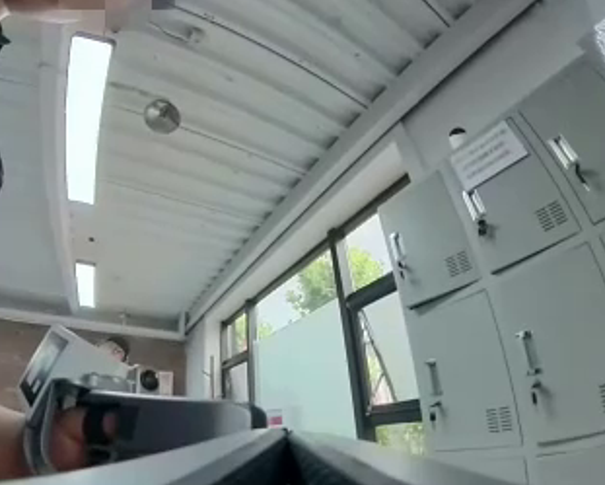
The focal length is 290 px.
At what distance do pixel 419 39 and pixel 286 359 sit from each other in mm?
2784

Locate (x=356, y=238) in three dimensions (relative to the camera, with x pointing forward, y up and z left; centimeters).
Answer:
(242.0, 3.7, -44.8)

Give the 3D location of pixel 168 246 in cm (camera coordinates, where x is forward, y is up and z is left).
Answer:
(293.8, -1.6, 140.3)

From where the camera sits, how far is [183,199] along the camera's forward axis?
2.437 meters

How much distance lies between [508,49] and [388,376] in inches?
82.87

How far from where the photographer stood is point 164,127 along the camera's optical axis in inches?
56.69

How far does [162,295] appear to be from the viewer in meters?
3.804

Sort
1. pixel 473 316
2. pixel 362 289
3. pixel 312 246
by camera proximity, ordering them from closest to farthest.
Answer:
pixel 473 316
pixel 362 289
pixel 312 246

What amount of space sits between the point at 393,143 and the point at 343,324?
135.0 centimetres

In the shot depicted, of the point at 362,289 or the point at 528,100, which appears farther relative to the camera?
the point at 362,289

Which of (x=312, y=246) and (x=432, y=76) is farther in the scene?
(x=312, y=246)

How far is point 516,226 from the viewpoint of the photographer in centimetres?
72.3

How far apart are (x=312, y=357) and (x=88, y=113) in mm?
2368

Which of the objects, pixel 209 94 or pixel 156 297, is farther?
pixel 156 297

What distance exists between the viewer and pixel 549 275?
0.618 meters

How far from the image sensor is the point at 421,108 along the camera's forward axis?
1.752m

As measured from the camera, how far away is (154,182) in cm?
221.7

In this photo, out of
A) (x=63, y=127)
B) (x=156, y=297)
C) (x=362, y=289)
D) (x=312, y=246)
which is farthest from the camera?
(x=156, y=297)

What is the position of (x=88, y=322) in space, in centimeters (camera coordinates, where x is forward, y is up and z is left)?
(349.6, -103.5, 302.5)

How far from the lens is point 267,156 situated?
221.0cm

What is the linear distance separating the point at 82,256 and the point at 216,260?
4.953ft

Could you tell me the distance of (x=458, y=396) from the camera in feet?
2.349

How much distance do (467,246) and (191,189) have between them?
213.5 cm
